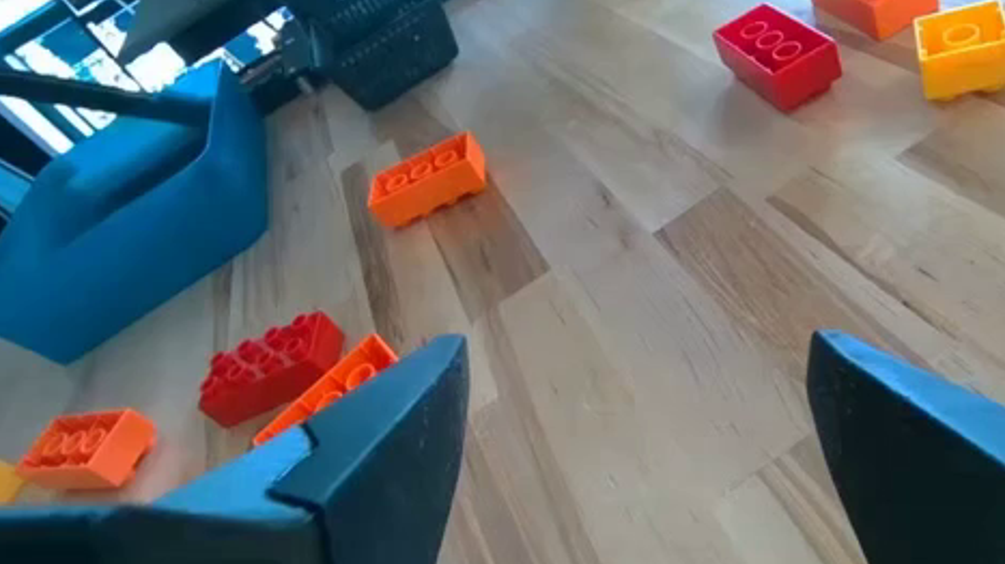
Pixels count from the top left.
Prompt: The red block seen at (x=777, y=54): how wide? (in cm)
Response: 3.7 centimeters.

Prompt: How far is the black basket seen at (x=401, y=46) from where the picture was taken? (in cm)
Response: 51.9 centimeters.

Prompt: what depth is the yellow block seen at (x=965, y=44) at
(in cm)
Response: 27.0 centimeters.

